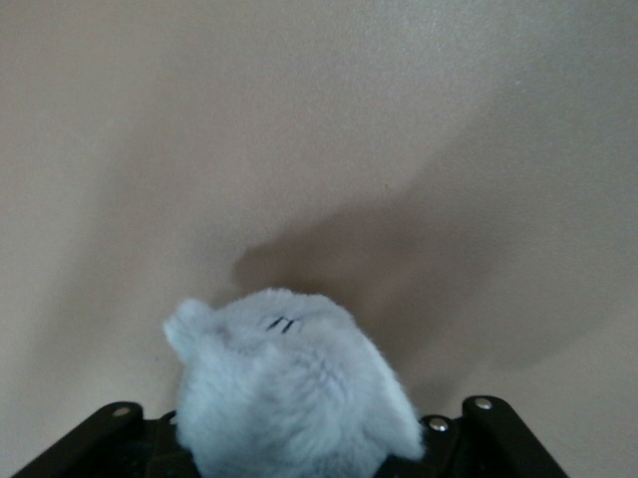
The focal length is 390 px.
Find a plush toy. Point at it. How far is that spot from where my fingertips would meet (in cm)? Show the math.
Where the fingertips would meet: pixel (295, 380), depth ~ 16.4 cm
Plush toy: pixel (289, 393), depth ~ 9.5 cm
Ahead = object depth - fingertip depth = 9.5 - 16.4 = -6.9 cm
Right of the fingertips ~ 0.3 cm
Down from the fingertips ~ -2.2 cm
Distance = sqrt(ahead**2 + right**2 + down**2) = sqrt((-6.9)**2 + 0.3**2 + (-2.2)**2) = 7.2 cm
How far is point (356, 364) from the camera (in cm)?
10.4
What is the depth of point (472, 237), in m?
0.141
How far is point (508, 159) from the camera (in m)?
0.132
